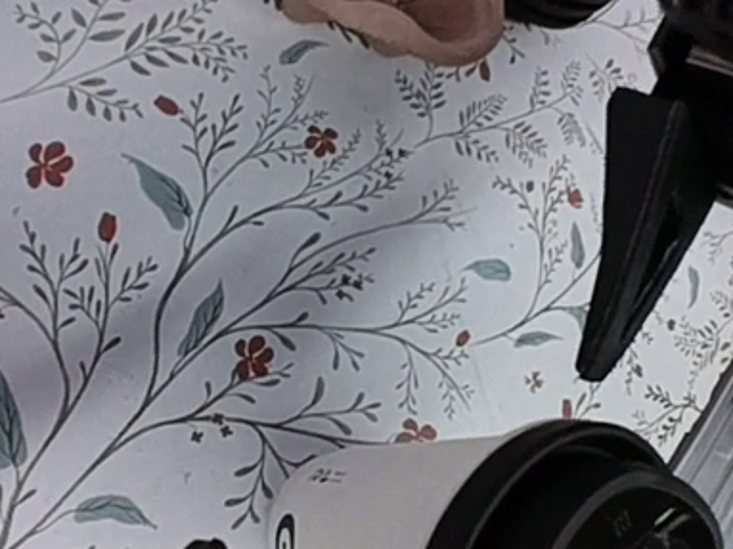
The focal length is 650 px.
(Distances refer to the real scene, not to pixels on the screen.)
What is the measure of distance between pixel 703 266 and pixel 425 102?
0.730 ft

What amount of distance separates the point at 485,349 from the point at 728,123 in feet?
0.479

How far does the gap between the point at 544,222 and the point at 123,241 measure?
0.637 ft

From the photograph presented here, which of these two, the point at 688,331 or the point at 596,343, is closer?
the point at 596,343

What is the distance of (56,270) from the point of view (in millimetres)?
195

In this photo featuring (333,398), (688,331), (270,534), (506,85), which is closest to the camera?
(270,534)

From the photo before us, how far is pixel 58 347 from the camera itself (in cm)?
19.1

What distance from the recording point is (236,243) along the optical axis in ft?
0.747

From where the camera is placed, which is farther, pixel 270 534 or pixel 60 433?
pixel 270 534

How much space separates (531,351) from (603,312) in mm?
127

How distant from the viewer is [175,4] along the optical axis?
22.8 cm

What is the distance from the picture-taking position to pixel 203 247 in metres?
0.221

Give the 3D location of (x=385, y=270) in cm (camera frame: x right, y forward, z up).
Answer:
(0.8, 25.7, 0.2)

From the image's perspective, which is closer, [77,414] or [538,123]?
[77,414]

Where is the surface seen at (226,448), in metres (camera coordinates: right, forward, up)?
(-0.048, 0.214, -0.059)

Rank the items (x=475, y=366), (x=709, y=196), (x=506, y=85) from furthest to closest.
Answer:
(x=506, y=85)
(x=475, y=366)
(x=709, y=196)

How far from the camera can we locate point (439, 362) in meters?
0.262

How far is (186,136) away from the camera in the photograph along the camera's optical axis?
0.224m

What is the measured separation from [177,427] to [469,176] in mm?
165

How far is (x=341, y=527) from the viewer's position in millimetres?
160

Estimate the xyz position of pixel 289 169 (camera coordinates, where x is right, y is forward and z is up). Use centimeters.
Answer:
(-2.9, 24.2, 3.9)

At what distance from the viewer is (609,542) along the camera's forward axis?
0.120m

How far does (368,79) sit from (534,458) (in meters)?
0.188
